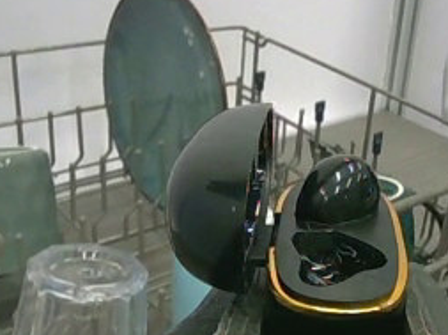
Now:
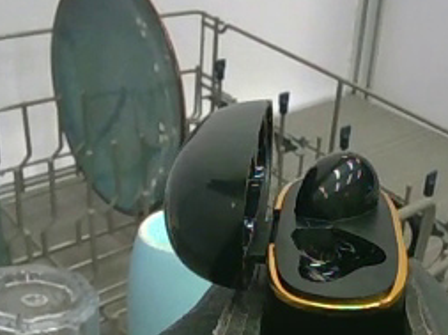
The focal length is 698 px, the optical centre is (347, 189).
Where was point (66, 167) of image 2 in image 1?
[115, 170]
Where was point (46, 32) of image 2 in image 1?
[100, 44]
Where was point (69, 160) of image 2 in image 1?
[118, 164]
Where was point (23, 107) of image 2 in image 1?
[78, 112]
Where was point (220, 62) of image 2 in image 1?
[260, 74]
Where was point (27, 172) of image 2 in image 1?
[79, 174]
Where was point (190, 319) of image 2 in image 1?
on the gripper
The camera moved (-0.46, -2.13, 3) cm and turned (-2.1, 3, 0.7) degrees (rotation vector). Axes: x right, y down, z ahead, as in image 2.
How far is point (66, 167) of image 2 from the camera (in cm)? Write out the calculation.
In image 1: (115, 170)
Lens distortion: small
Corrected for the turn = (115, 170) rotated by (2.1, -3, -0.7) degrees = (73, 147)
Disparity in y = 147 − 167 = -20 px
Pixels from centre = 147 − 189 = -42 px
Depth = (focal length × move down − pixels from centre × move ahead) ÷ disparity = (698 × (-2.13) − (-42) × 3) ÷ (-20) = (-1486.74 − (-126)) ÷ (-20) = -1360.74 ÷ (-20) = 68.0 cm
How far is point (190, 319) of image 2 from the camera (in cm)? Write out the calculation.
In image 1: it moves with the camera, so can't triangulate
Depth by eye ≈ 10.4 cm
